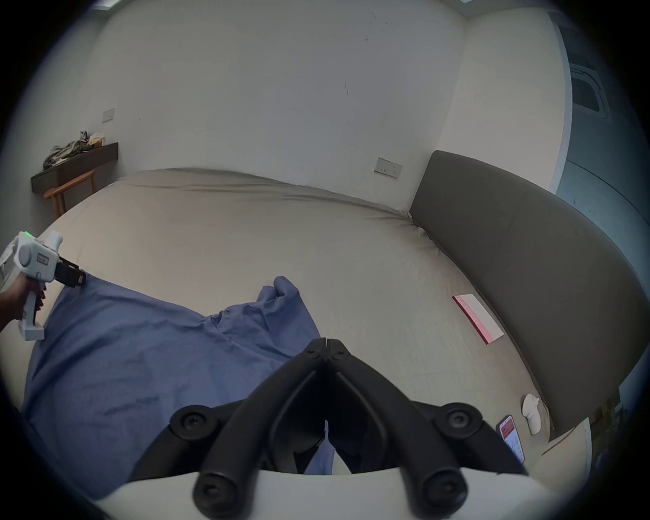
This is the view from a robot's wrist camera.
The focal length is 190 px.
The scene depth at point <222, 365> is 24.0 centimetres.
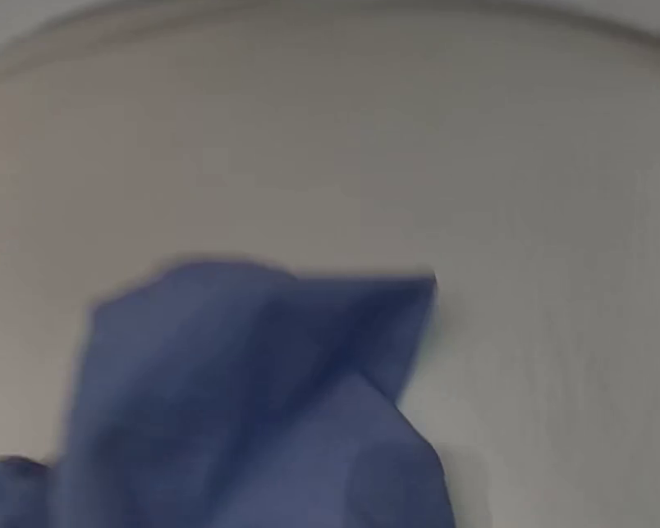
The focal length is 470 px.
The scene depth at point <648, 271> is 24.3 centimetres.
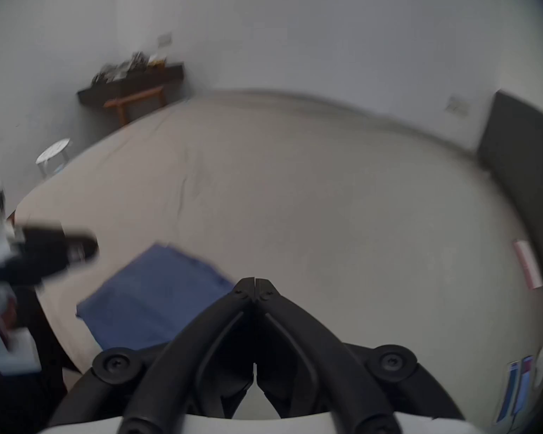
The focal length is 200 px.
The scene depth at point <111, 130> is 156.5 centimetres.
